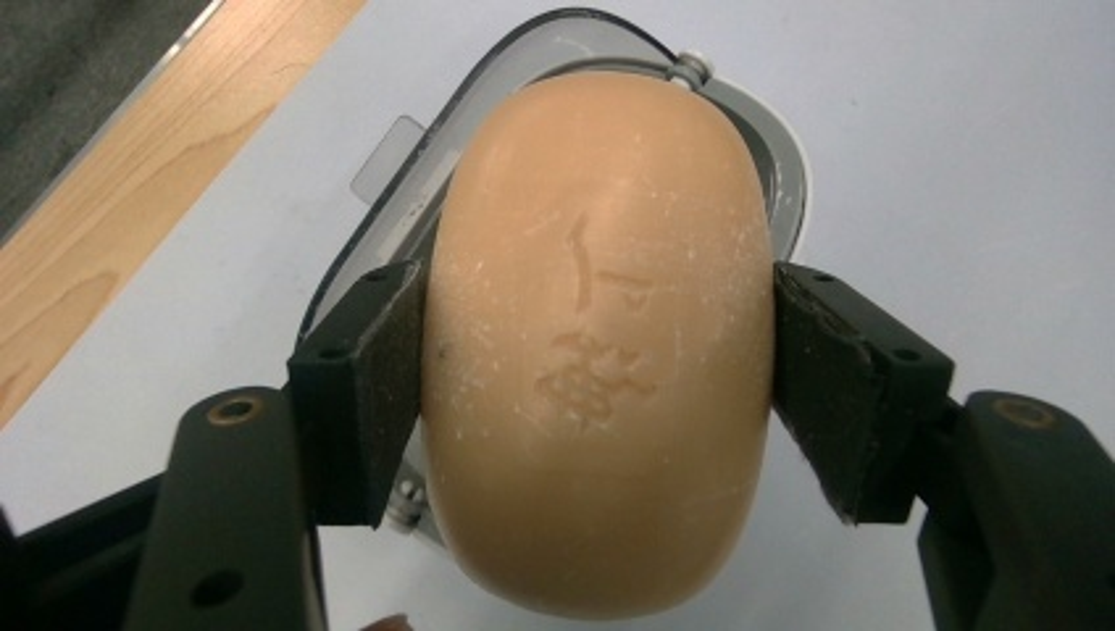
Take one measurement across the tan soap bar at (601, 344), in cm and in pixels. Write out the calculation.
Real size ≈ 5.7 cm
Edge pixels: (424, 336), (771, 353)
Size in the image = sqrt((771 - 424)^2 + (353 - 336)^2) = 347 px
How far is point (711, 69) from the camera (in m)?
0.125
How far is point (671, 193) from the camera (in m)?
0.089
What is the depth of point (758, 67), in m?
0.187
